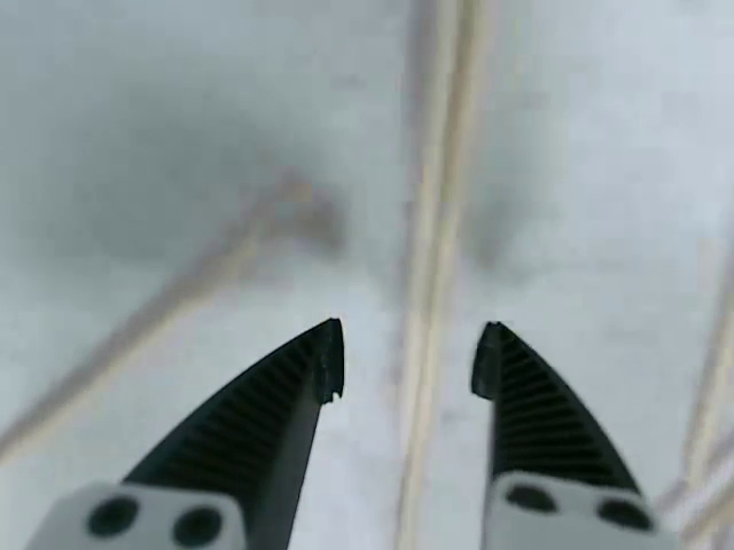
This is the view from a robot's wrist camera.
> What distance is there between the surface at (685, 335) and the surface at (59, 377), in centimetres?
18.8
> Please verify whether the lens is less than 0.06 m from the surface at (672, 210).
Nope.
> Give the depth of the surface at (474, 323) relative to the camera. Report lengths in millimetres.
153
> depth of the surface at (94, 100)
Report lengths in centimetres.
12.8
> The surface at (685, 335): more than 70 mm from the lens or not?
Yep.
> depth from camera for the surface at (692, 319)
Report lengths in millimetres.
151
